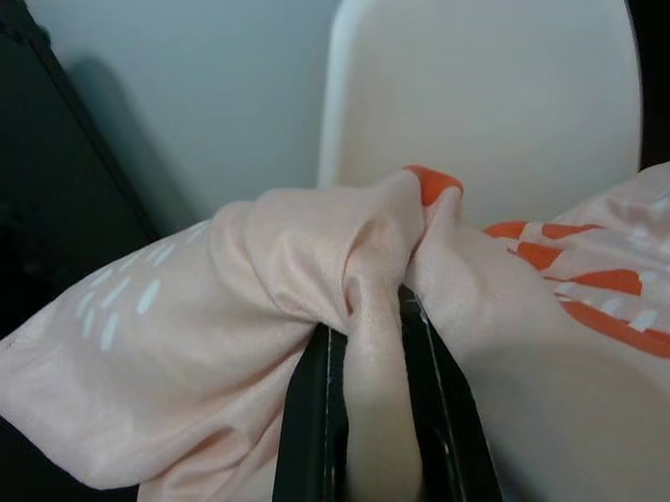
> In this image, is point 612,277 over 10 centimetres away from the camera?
yep
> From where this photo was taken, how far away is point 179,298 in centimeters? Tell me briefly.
The depth of point 179,298 is 11.5 centimetres.
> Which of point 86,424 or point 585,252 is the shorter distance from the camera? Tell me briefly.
Between point 86,424 and point 585,252, the one that comes first in depth is point 86,424.
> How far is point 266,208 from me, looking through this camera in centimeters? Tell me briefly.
The camera is separated from point 266,208 by 11.0 centimetres.
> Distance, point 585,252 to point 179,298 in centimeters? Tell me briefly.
The distance of point 585,252 from point 179,298 is about 16.3 centimetres.
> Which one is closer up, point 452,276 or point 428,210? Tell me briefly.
Of point 452,276 and point 428,210, the camera is closer to point 452,276.
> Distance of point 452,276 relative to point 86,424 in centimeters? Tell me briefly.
Point 86,424 and point 452,276 are 11.8 centimetres apart.
